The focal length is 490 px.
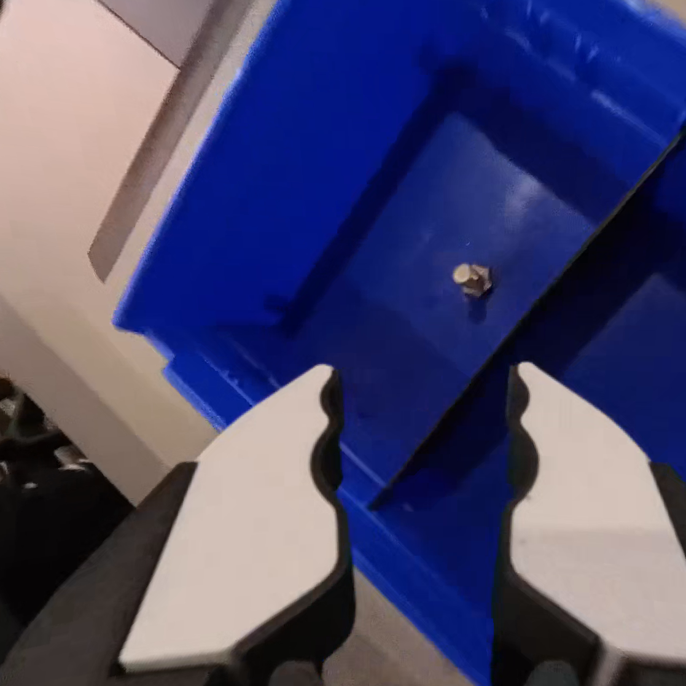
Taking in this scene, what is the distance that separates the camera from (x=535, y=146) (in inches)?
10.13

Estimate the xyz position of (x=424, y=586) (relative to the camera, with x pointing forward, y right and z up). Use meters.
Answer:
(0.198, 0.036, -0.105)

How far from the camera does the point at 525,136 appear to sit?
0.853ft

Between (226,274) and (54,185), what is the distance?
8.63 inches

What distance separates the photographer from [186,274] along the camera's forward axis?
10.15 inches

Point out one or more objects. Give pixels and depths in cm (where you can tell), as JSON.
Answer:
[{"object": "blue bin", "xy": [325, 123], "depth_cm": 25.6}, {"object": "divider", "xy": [574, 276]}]

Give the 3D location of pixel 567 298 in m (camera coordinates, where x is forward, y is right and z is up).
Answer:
(0.248, 0.120, 0.023)

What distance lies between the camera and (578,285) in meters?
0.24

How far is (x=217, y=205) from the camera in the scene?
0.807 feet

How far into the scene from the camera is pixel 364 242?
0.996 feet

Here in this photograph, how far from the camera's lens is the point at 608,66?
0.586 feet

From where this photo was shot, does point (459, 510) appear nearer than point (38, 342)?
Yes

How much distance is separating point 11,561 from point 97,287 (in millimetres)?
664

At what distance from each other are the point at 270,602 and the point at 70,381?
0.40m

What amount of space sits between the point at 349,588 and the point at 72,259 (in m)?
0.41

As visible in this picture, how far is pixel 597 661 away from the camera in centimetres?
5.3
